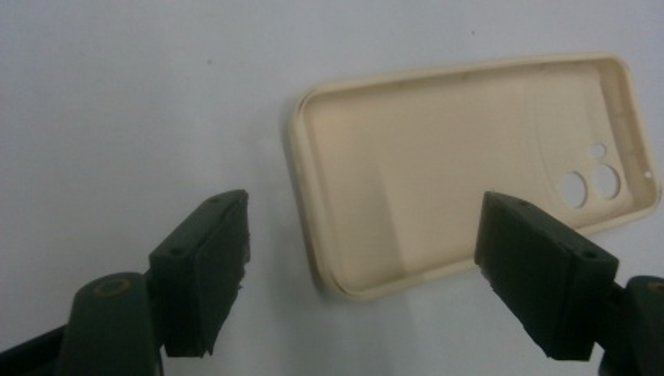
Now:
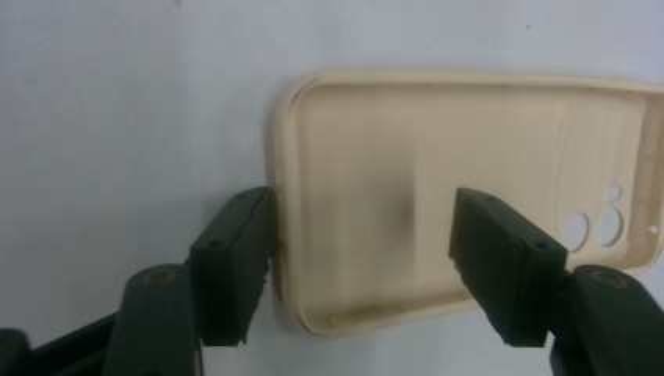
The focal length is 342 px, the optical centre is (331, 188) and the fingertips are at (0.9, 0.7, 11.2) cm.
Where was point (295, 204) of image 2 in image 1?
[317, 193]
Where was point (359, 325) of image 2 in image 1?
[392, 284]
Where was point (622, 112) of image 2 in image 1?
[578, 81]
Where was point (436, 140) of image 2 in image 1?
[420, 130]
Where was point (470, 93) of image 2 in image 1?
[439, 86]
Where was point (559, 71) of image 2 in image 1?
[510, 58]
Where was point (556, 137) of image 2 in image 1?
[525, 110]
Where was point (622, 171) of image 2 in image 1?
[599, 131]
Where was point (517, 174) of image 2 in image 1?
[500, 147]
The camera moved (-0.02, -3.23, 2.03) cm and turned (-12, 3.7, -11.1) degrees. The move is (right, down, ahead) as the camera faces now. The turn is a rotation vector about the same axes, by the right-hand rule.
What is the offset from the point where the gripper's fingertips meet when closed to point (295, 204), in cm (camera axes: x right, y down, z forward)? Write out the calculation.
In image 1: (317, 193)
Lens distortion: small
Corrected for the turn = (317, 193) rotated by (12, -3.7, 11.1) degrees = (301, 116)
Shift in y = 116 − 204 = -88 px
Pixels from centre = 116 − 188 = -72 px
Depth = (focal length × move down − pixels from centre × move ahead) / shift = (342 × (-3.23) − (-72) × 2.03) / (-88) = (-1104.66 − (-146.16)) / (-88) = -958.5 / (-88) = 10.9 cm
Right of the camera = (x − centre x) × depth / focal length = (295 − 331) × 10.9 / 342 = -1.1 cm
Down from the camera = (y − centre y) × depth / focal length = (204 − 188) × 10.9 / 342 = 0.5 cm
From the fingertips = (right, down, depth) − fingertips = (-1.1, 0.5, 10.9) − (0.9, 0.7, 11.2) = (-2.0, -0.2, -0.3) cm
Between the fingers? maybe
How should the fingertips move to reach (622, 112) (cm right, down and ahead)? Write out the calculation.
In image 1: (578, 81)
Lens distortion: small
Corrected for the turn = (578, 81) rotated by (12, -3.7, 11.1) degrees = (586, 55)
Shift in y = 55 − 112 = -57 px
Pixels from centre = 55 − 188 = -133 px
Depth = (focal length × move down − pixels from centre × move ahead) / shift = (342 × (-3.23) − (-133) × 2.03) / (-57) = (-1104.66 − (-269.99)) / (-57) = -834.67 / (-57) = 14.6 cm
Right of the camera ≈ 12.6 cm
Down from the camera ≈ -3.3 cm
From the fingertips = (right, down, depth) − fingertips = (12.6, -3.3, 14.6) − (0.9, 0.7, 11.2) = (11.7, -4.0, 3.4) cm
Between the fingers? no
